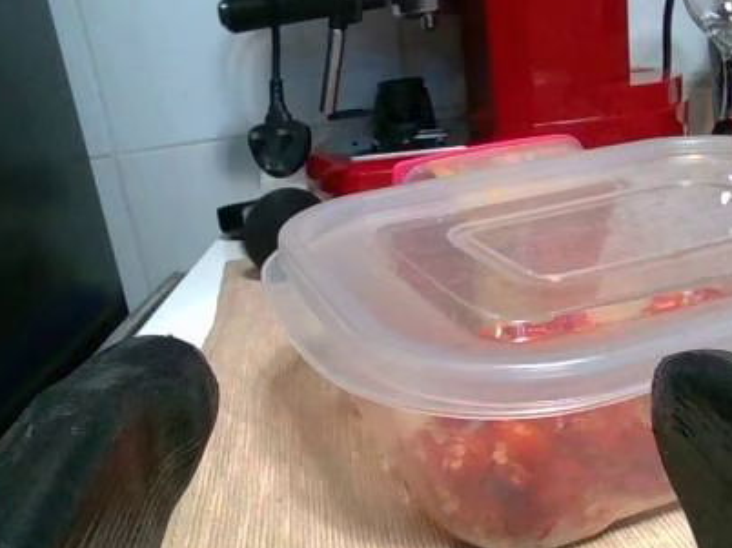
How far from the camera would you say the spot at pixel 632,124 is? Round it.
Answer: ~0.48 metres
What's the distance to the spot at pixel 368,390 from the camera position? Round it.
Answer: ~0.13 metres
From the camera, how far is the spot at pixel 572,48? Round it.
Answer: ~0.47 metres
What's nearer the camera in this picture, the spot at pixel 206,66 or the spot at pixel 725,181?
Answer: the spot at pixel 725,181
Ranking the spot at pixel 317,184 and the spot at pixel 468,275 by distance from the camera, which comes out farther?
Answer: the spot at pixel 317,184
